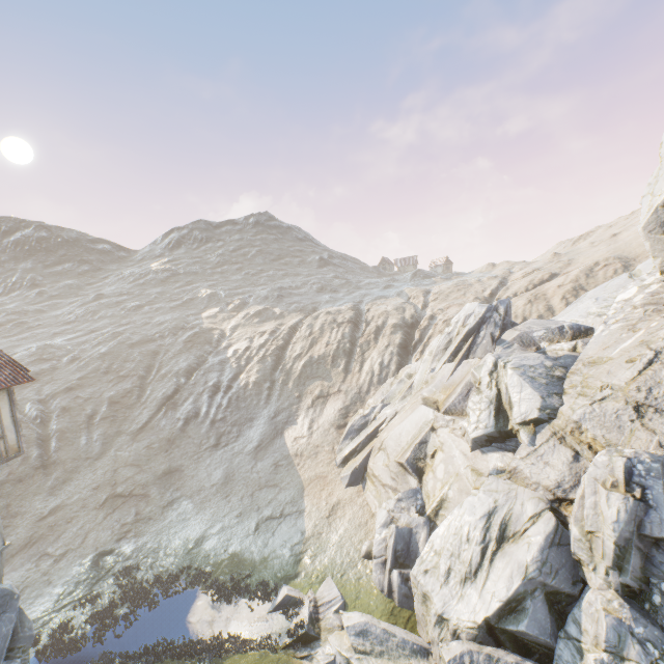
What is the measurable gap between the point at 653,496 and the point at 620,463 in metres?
1.03

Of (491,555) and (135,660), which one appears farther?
(135,660)

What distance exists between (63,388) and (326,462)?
3247 cm

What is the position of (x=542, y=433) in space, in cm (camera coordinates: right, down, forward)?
(920, 443, 1453)

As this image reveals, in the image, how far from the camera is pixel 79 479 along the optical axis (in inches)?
1089

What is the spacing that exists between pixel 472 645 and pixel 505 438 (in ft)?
28.1

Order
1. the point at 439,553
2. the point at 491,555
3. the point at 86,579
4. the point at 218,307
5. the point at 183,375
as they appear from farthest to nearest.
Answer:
the point at 218,307 > the point at 183,375 > the point at 86,579 > the point at 439,553 > the point at 491,555

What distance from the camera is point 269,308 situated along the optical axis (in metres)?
58.5

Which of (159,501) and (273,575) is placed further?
(159,501)

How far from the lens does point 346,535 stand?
19.3 meters

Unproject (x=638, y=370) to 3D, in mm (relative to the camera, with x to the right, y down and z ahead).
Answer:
(11824, 1501, 12805)

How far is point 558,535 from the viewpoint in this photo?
37.9 feet

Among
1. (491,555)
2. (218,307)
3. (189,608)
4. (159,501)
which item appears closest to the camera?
(491,555)

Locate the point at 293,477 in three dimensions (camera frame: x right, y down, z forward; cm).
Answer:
(-298, 1115, 2539)

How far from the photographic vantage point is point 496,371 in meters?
18.0

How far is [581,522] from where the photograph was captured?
1091 centimetres

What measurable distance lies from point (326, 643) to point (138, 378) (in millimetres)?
36312

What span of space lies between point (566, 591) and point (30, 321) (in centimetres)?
8095

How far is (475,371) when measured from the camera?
64.3ft

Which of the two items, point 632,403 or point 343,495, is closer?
point 632,403

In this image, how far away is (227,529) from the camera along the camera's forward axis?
862 inches

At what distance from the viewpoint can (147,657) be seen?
46.1 ft

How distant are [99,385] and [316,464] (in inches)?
1177
